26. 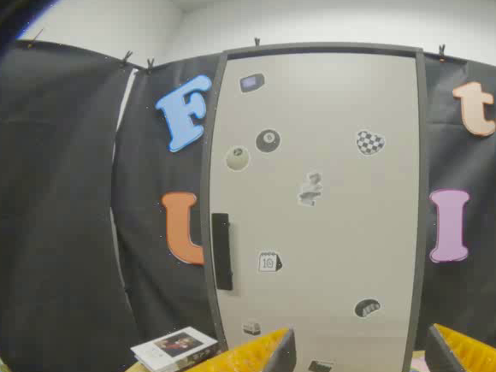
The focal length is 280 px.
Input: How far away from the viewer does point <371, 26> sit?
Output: 37.6 inches
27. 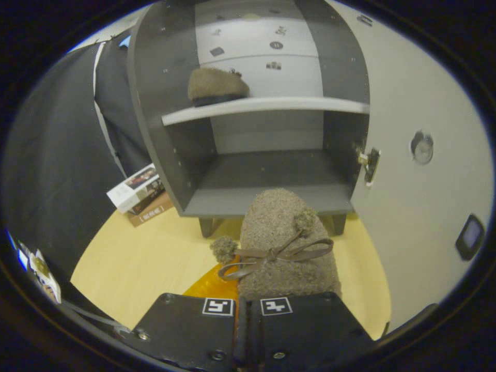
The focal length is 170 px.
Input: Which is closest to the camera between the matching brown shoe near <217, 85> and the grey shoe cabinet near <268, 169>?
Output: the matching brown shoe
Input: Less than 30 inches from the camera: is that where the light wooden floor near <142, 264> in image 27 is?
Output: yes
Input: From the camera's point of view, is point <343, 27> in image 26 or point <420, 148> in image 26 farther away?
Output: point <343, 27> in image 26
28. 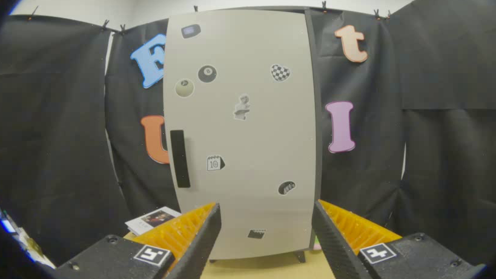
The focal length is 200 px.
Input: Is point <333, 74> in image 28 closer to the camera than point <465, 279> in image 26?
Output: no
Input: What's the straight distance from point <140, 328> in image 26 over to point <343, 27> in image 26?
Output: 73.2 inches
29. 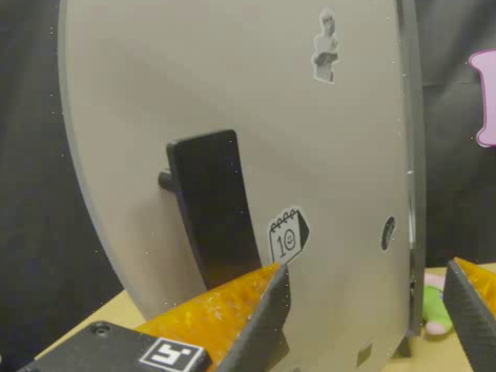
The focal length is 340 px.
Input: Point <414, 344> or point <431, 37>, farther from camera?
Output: point <431, 37>
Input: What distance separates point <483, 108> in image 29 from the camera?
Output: 28.7 inches
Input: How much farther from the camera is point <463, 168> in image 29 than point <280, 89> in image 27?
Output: 17.1 inches
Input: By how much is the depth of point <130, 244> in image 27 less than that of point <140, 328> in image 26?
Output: 29.6 inches
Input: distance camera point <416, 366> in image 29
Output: 20.4 inches
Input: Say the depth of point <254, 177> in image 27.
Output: 15.5 inches
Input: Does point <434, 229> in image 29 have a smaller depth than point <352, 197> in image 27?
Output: no
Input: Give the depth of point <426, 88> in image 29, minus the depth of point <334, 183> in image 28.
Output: -8.1 inches
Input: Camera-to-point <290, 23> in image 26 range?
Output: 43.2 inches
